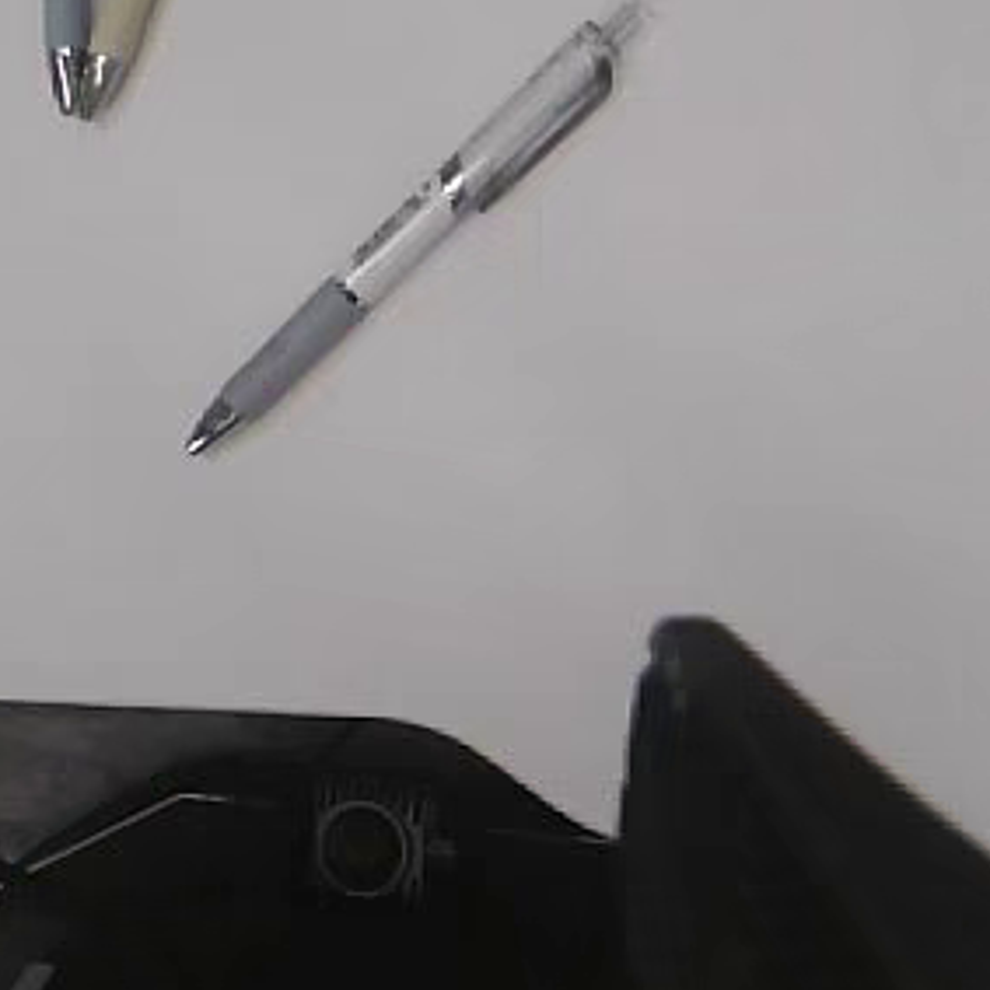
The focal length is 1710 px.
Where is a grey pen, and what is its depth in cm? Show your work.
Position in the image: (575, 82)
Opposite edges: (215, 442), (645, 7)
Span in pixels = sqrt((645 - 215)**2 + (442 - 7)**2) = 612 px
Real span ~ 14.3 cm
Distance = focal length * real span / span in pixels = 1710 * 14.3 / 612 = 40.0 cm
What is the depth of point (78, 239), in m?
0.436
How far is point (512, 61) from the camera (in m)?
0.406
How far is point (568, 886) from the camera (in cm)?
103.5
